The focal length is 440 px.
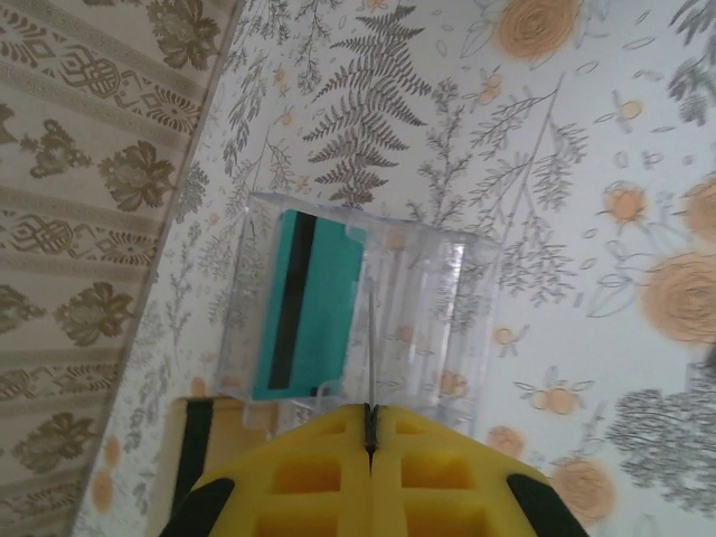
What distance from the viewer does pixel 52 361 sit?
40.8 centimetres

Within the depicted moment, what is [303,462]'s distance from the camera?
0.07 meters

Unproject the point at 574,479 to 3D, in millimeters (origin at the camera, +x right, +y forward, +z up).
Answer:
(105, 214, -104)

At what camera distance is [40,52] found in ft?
1.06

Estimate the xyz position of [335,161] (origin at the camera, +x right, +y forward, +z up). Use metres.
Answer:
(-0.019, 0.316, 0.078)

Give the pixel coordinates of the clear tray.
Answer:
[448, 324]

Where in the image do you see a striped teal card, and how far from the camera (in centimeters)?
(308, 307), 21.8 centimeters

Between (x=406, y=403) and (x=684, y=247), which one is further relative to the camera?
(x=406, y=403)

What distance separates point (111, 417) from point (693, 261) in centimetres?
48.8

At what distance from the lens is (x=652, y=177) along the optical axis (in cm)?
21.1

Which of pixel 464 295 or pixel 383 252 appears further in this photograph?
pixel 383 252

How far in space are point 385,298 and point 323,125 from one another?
14.1cm

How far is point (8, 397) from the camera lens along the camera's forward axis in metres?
0.39

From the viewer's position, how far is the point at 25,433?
0.41 metres

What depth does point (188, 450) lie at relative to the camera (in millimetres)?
201

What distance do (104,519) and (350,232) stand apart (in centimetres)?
40.2

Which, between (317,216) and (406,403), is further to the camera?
(406,403)

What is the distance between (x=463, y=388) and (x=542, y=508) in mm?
198

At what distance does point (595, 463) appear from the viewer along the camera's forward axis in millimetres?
210
